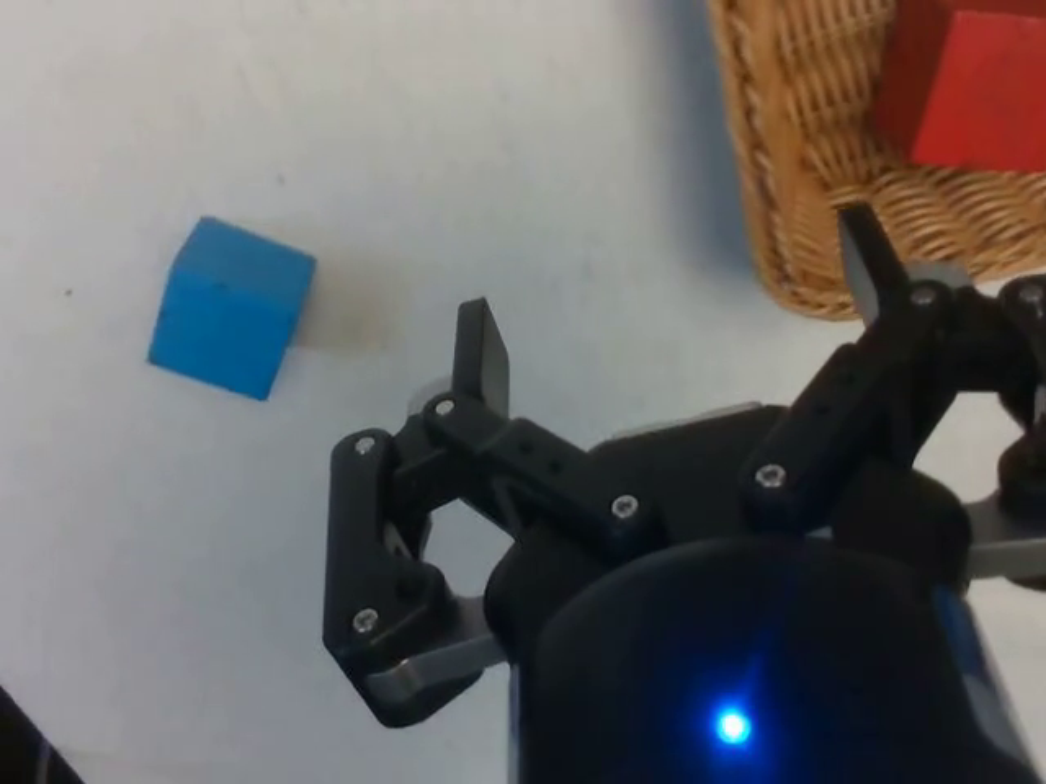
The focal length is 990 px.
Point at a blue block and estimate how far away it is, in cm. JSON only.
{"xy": [229, 307], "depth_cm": 39.0}
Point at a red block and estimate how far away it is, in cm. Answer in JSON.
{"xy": [978, 98], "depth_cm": 32.4}
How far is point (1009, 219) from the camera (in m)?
0.374
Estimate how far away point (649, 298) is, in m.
0.442
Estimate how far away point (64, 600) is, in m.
0.548
